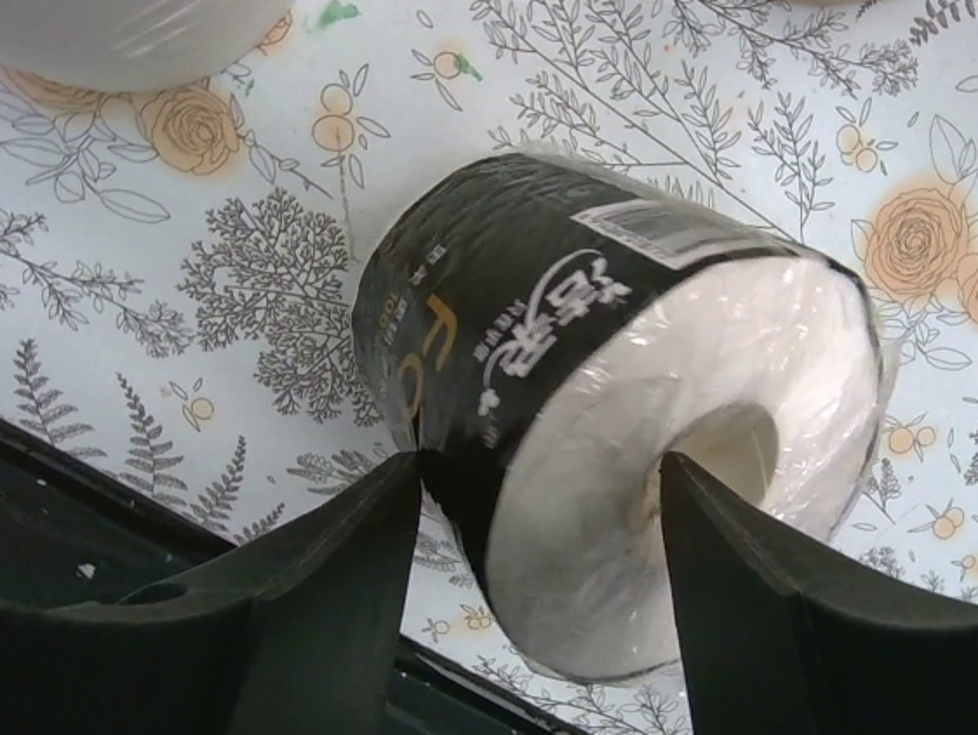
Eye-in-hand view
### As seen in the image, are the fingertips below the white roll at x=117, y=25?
Yes.

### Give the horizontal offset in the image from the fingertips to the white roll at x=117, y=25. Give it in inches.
3.6 in to the left, more or less.

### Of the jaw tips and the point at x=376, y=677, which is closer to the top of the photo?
The jaw tips are nearer the top of the photo than the point at x=376, y=677.

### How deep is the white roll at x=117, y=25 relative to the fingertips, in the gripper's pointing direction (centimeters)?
That'd be 6.9 cm.

